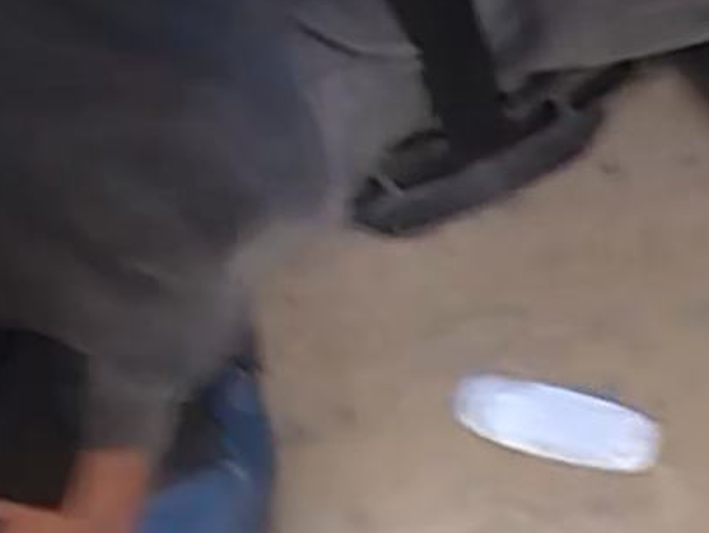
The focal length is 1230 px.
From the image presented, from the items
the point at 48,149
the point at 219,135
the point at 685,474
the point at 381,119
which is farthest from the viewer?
the point at 685,474

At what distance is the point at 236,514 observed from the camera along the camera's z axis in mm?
682

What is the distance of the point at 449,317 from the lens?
73.3 cm

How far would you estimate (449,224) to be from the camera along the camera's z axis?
2.444 ft

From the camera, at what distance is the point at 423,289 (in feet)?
2.421

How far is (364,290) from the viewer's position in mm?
736

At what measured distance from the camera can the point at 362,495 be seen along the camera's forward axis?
69.6 cm

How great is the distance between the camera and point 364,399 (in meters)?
0.717

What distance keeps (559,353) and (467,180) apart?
4.58 inches

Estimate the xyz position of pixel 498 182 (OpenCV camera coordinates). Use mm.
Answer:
(85, -50, 727)

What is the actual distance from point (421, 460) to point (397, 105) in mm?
250

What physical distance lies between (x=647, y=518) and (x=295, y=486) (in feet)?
0.659

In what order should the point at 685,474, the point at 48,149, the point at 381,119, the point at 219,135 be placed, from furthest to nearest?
the point at 685,474 → the point at 381,119 → the point at 219,135 → the point at 48,149

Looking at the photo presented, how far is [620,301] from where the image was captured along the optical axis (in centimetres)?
72.9

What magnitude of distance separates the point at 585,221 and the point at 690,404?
0.417 ft

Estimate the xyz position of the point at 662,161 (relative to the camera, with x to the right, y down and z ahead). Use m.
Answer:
(0.187, -0.064, 0.739)

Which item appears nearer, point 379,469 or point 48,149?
point 48,149

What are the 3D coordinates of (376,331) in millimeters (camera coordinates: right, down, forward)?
(13, 38, 729)

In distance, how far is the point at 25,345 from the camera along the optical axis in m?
0.228

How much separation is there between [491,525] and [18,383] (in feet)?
1.648

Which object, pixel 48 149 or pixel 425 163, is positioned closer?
pixel 48 149

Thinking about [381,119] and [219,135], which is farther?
[381,119]

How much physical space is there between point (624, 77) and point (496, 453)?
0.762ft
